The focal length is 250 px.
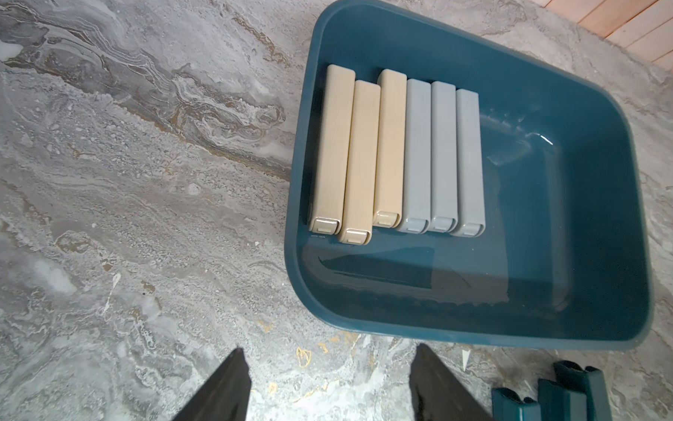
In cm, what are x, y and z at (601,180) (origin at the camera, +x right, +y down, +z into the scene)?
(28.4, -3.0, 27.4)

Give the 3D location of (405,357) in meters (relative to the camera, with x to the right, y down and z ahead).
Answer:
(0.066, 0.132, 0.241)

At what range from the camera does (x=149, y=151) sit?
0.697 feet

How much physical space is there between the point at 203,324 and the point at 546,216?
15.05 inches

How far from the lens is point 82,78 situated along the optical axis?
0.208 metres

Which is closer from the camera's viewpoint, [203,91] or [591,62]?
[203,91]

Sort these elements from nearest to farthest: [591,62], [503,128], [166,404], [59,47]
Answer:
[166,404] < [59,47] < [503,128] < [591,62]

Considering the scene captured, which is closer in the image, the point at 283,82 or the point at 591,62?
the point at 283,82

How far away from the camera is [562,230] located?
299 mm

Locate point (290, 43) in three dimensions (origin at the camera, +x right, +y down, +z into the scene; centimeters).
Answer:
(-4.9, -16.5, 26.4)

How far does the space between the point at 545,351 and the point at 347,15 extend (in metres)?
0.381

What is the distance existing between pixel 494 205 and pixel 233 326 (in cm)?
29.3

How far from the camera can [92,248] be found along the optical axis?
7.51 inches

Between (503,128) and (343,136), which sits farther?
(503,128)

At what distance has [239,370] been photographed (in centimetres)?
8.5

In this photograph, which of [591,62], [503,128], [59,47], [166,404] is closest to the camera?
[166,404]

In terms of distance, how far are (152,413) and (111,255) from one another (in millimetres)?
116

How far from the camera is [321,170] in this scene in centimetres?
20.9

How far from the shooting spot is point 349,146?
22.2 cm

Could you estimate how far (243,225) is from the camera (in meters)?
0.222

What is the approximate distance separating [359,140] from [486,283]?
19.7 centimetres

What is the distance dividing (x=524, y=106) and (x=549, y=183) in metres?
0.096

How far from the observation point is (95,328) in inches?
7.22
